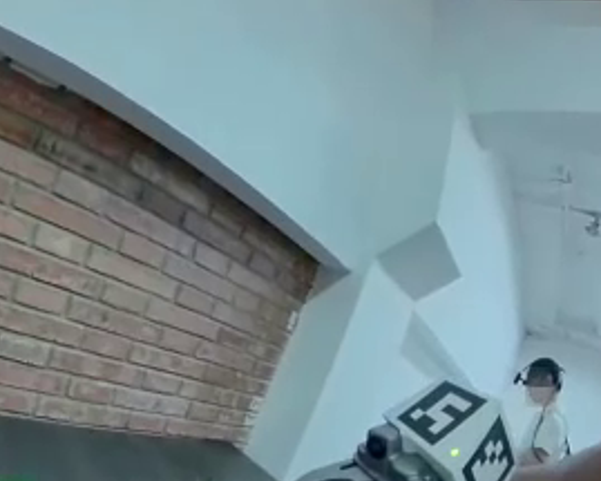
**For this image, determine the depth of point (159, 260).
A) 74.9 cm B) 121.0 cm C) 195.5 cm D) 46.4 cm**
A

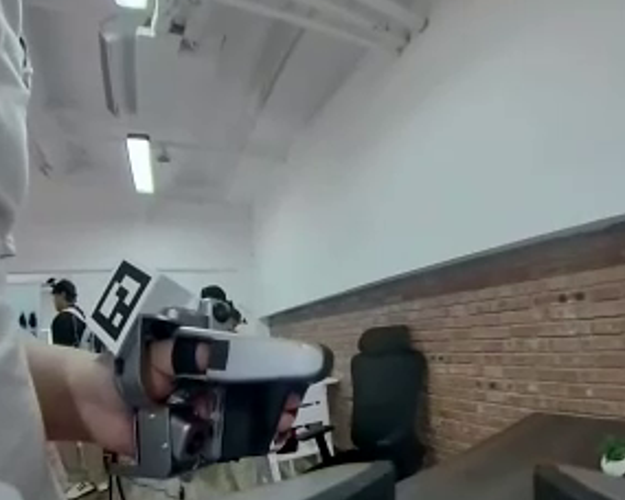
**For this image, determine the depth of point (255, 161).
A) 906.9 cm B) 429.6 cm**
B

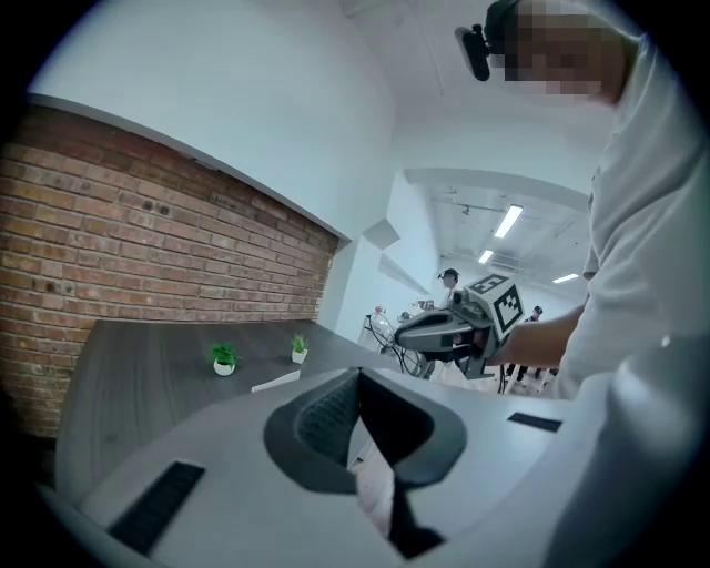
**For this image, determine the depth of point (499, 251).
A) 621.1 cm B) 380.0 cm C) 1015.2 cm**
B

